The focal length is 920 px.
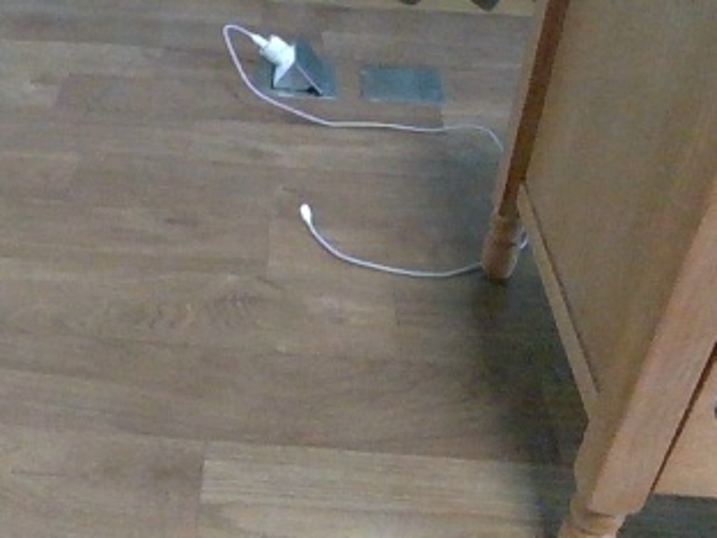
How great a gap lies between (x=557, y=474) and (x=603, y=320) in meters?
0.206

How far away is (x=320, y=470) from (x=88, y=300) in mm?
312

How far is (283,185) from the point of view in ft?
3.716

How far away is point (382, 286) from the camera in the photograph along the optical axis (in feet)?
3.293

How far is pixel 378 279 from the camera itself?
1013 millimetres

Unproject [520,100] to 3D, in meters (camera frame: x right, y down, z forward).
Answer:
(0.155, -0.165, 0.908)

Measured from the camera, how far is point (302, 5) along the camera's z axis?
62.87 inches

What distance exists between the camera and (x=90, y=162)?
1.122 metres

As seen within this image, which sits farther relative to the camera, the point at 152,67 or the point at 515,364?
the point at 152,67

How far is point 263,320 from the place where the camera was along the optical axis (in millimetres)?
937

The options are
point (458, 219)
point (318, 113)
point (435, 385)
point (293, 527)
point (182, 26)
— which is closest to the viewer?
point (293, 527)

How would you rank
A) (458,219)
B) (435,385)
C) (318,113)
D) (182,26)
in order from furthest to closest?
(182,26)
(318,113)
(458,219)
(435,385)

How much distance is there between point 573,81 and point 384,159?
45.1 centimetres

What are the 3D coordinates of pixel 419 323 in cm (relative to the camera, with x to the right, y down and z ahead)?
(6.0, 5.4, 96.4)

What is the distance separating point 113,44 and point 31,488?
85.3cm

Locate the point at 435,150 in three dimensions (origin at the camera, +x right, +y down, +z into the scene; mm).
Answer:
(100, -159, 1243)

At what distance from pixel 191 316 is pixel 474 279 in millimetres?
316

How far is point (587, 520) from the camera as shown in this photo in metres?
0.693

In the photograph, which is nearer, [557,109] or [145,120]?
[557,109]

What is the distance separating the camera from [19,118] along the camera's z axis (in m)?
1.182

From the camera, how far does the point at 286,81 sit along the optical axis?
1346mm

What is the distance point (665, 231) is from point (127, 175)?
28.68 inches

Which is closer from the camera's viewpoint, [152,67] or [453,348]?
[453,348]
